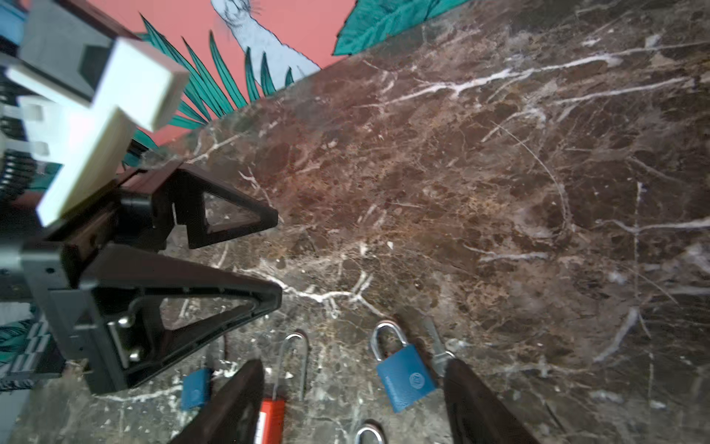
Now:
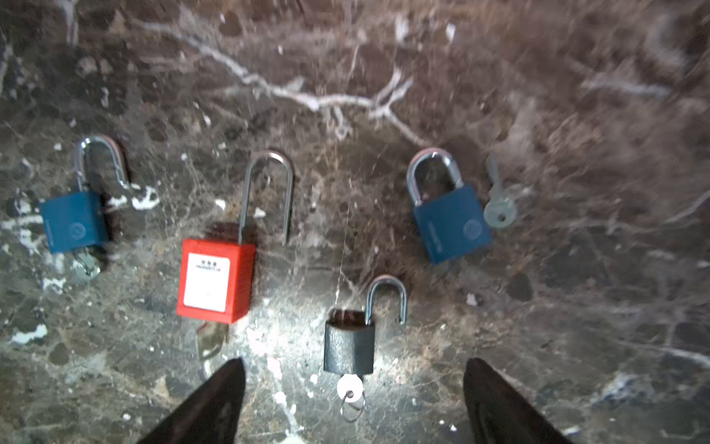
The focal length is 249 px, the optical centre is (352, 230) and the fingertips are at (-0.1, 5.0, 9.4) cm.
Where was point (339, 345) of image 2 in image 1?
out of view
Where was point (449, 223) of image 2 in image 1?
[400, 376]
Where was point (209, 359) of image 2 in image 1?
out of view
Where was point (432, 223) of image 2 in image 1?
[388, 377]
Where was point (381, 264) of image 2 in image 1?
[365, 414]
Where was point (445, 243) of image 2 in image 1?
[399, 394]
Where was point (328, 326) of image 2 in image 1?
out of view
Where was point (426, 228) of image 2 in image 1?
[385, 381]
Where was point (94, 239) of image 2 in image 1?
[202, 400]
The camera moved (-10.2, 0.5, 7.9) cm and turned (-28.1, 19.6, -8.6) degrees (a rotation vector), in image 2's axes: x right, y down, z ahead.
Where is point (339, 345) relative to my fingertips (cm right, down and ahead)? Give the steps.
Same point in image 1: out of view, so can't triangulate
Depth by eye ≈ 15.4 cm
Right of the camera ≈ -0.8 cm
Down from the camera ≈ 6.6 cm
Offset = (right, down, depth) − fingertips = (-0.8, 6.6, 15.4) − (-0.1, 5.0, 9.4) = (-0.7, 1.6, 6.0) cm
Would closing now pinch that exact spot? no
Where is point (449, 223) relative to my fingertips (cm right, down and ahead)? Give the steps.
Same point in image 1: (400, 376)
Lens distortion: small
With the camera's turn undone = (400, 376) rotated by (28.1, -19.6, 8.6) degrees = (301, 238)
Parallax in x = 301 − 449 = -148 px
Pixels from centre = 301 − 352 = -51 px
Depth = (focal length × move right − pixels from centre × move ahead) ÷ parallax = (249 × (-10.2) − (-51) × 7.9) ÷ (-148) = (-2539.8 − (-402.9)) ÷ (-148) = -2136.9 ÷ (-148) = 14.4 cm
Right of the camera = (x − centre x) × depth ÷ focal length = (449 − 352) × 14.4 ÷ 249 = 5.6 cm
Down from the camera = (y − centre y) × depth ÷ focal length = (223 − 230) × 14.4 ÷ 249 = -0.4 cm
Offset = (right, down, depth) − fingertips = (5.6, -0.4, 14.4) − (-0.1, 5.0, 9.4) = (5.7, -5.4, 5.0) cm
Would closing now pinch that exact spot? no
